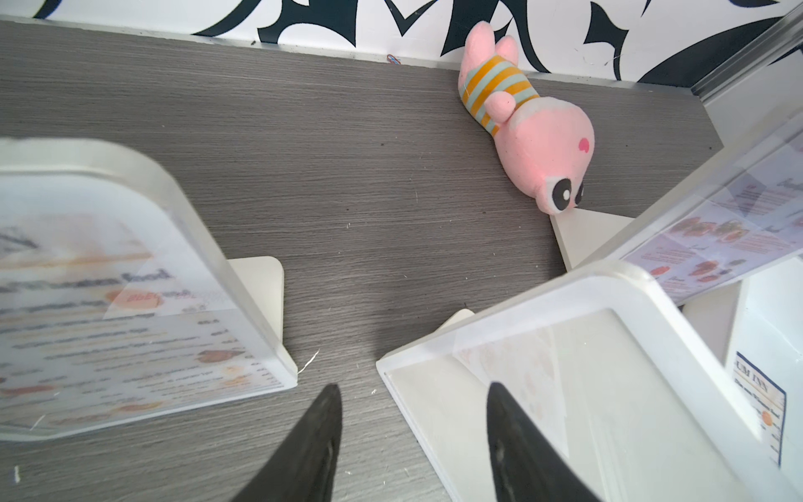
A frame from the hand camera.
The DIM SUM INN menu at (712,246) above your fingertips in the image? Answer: yes
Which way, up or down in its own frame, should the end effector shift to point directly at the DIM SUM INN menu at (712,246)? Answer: down
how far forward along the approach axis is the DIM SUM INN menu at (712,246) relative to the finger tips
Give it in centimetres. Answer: 15.2
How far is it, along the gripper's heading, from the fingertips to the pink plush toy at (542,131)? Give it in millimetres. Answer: 232
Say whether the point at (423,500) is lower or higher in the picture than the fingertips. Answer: lower
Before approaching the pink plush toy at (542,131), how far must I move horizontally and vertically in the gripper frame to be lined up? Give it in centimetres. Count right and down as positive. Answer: 13.2, -5.3
